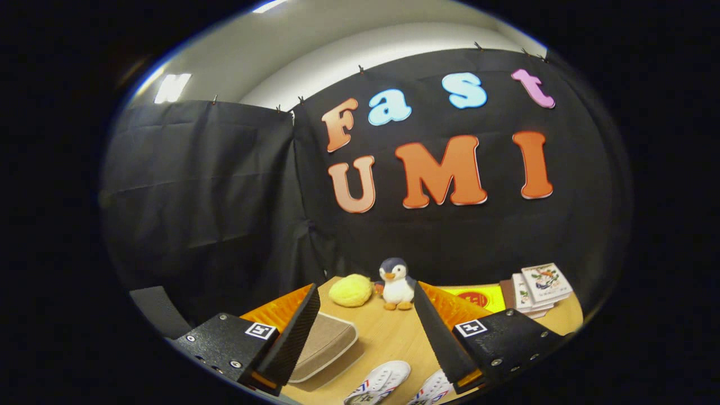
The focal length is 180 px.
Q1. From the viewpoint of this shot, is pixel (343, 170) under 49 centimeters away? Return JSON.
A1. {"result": false}

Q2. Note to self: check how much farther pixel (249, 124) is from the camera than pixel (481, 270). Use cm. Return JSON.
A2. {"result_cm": 33.3}

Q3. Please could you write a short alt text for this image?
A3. Fisheye view of a gripper over a wooden table of assorted objects, with colourful letters on a black backdrop.

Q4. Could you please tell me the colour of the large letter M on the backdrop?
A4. Orange

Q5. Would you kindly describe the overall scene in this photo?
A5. A fisheye view shows two gripper fingers reaching towards a light wooden table that holds a plush toy, a pair of white shoes, a fuzzy yellow item, a brownish case-like object and some other items. Behind the table hangs dark fabric decorated with large colourful letters, and ceiling lights are visible above.

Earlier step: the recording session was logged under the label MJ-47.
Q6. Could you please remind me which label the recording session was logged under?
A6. The recording session was logged under the label MJ-47.

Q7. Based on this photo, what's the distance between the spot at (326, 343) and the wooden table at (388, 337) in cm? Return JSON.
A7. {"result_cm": 23.6}

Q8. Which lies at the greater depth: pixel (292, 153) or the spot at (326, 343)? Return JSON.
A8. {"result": "pixel (292, 153)"}

